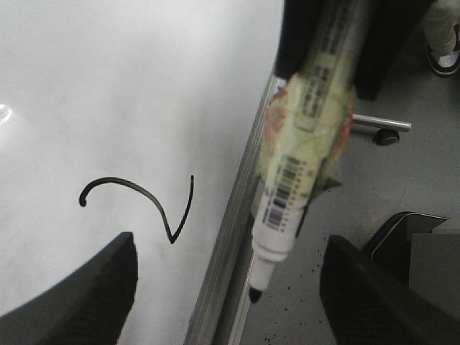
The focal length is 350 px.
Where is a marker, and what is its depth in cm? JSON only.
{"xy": [309, 114], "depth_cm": 9.5}
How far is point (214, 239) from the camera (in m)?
0.255
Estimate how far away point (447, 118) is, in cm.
114.4
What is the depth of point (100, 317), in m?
0.085
